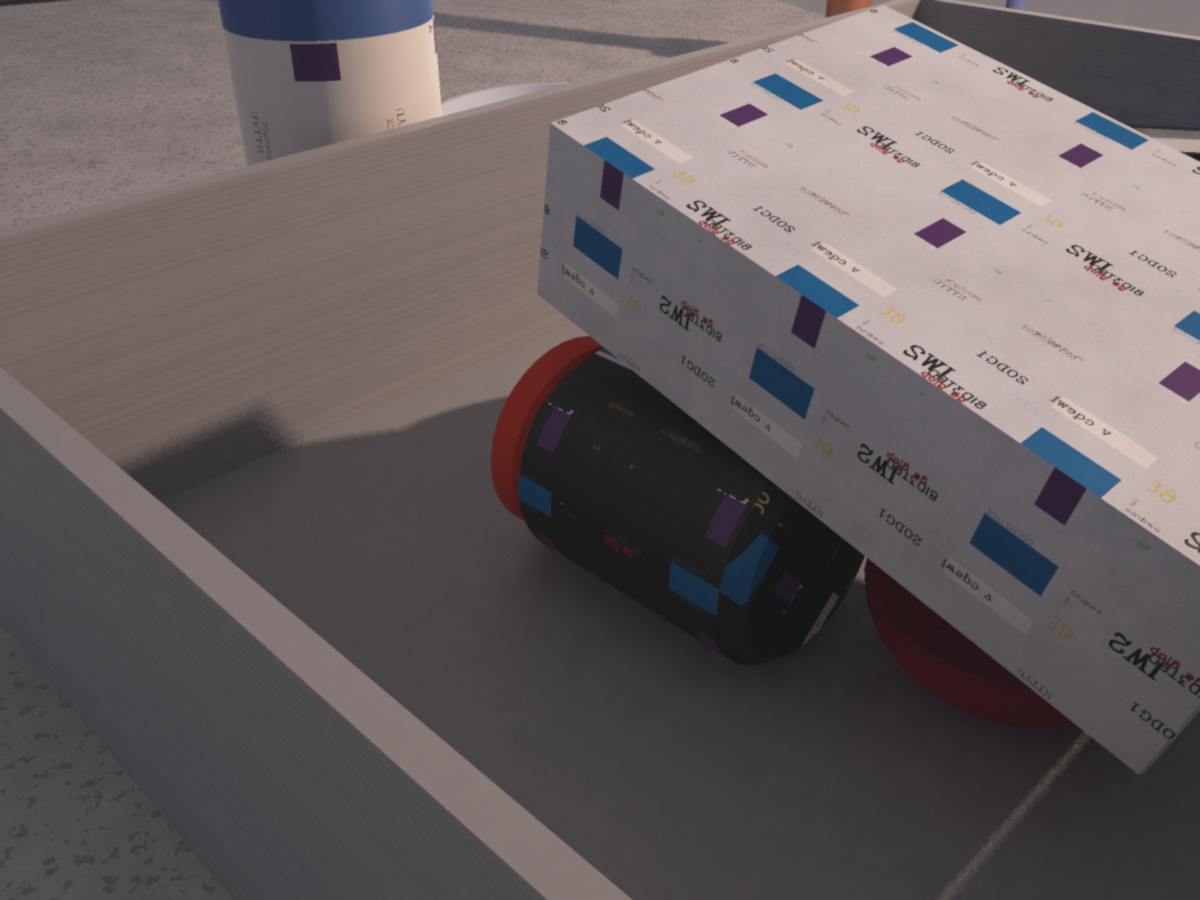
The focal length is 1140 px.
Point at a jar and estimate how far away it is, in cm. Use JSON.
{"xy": [664, 507], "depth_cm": 33.6}
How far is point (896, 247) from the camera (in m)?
0.297
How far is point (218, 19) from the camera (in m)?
1.236
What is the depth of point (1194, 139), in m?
0.428
